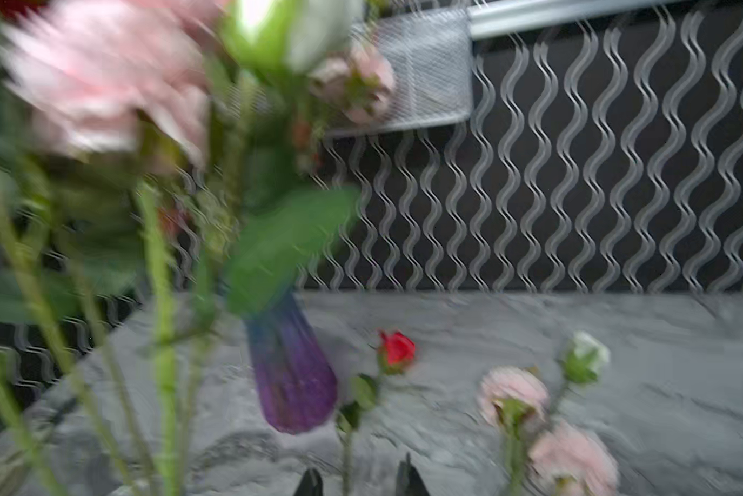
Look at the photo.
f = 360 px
If the arm adds an item to the left end of the row formed by the ribbed purple-to-blue vase at column 297, row 382 and the green stem at column 502, row 495, which one does it go next to, the green stem at column 502, row 495 or the ribbed purple-to-blue vase at column 297, row 382? the ribbed purple-to-blue vase
In standard image pixel coordinates, would the check x(the ribbed purple-to-blue vase at column 297, row 382) > x(the green stem at column 502, row 495) pass? no
